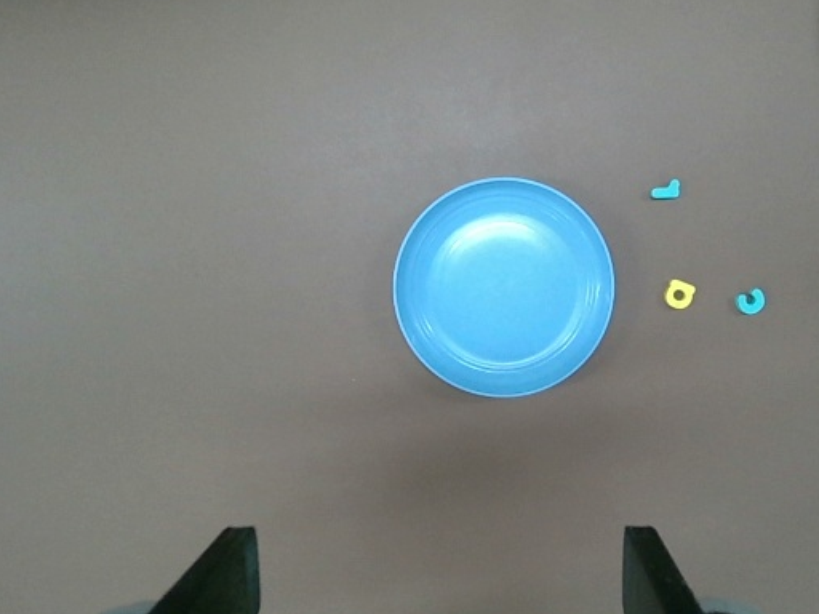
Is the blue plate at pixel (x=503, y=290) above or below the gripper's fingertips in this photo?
Above

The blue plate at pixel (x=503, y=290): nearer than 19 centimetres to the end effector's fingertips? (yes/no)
No

